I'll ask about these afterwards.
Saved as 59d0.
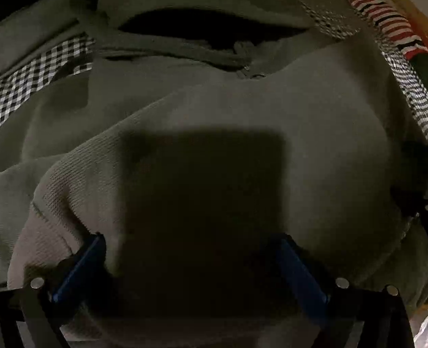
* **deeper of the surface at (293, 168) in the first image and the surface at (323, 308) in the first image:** the surface at (293, 168) in the first image
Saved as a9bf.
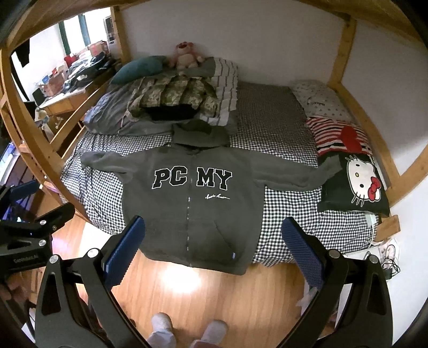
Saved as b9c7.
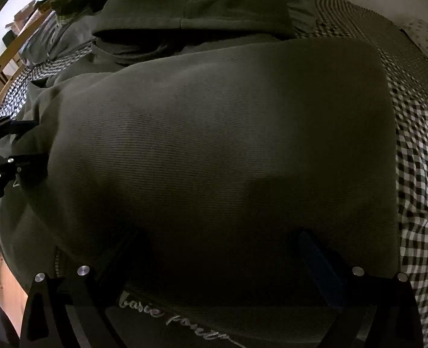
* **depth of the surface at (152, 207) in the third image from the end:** 10 centimetres
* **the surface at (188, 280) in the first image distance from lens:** 9 centimetres
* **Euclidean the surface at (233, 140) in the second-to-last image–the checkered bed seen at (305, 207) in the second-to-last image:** 50 centimetres
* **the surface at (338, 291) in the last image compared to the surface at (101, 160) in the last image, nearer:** the surface at (338, 291) in the last image
